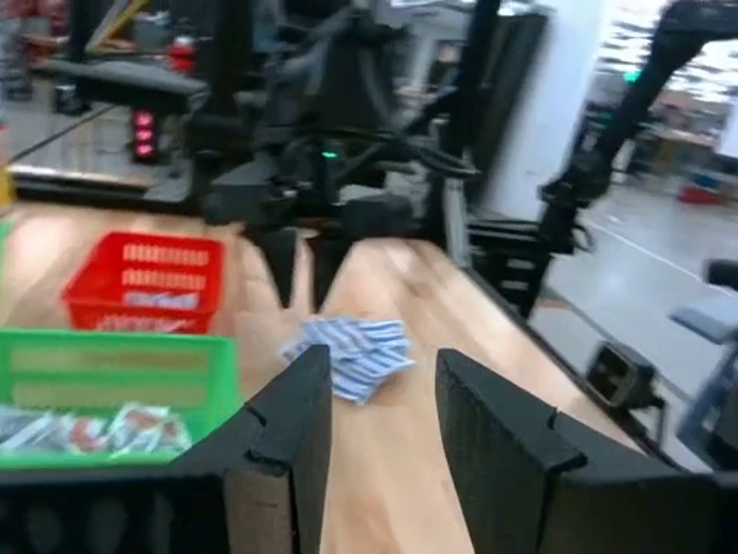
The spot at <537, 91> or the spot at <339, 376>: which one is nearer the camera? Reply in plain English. It looks like the spot at <339, 376> is nearer.
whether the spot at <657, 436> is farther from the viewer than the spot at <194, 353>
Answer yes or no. Yes
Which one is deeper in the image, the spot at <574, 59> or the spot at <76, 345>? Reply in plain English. The spot at <574, 59>, by depth.
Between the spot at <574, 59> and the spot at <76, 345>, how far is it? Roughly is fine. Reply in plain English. That's roughly 3319 millimeters.
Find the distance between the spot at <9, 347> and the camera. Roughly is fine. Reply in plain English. Approximately 289 millimeters.
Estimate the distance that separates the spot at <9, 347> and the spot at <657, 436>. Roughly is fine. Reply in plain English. Best guess: 476 millimeters.
